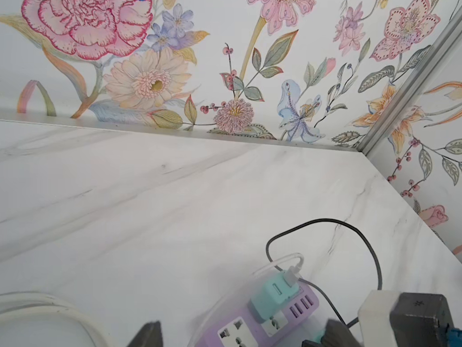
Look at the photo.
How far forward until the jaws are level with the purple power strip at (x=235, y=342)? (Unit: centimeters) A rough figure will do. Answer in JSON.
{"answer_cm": 13}
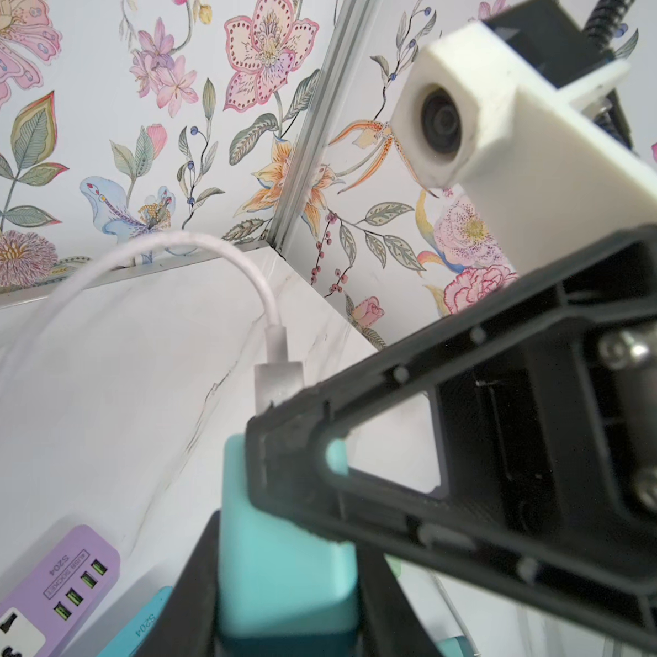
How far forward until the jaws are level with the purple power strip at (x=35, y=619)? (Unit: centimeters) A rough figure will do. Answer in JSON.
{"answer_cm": 8}
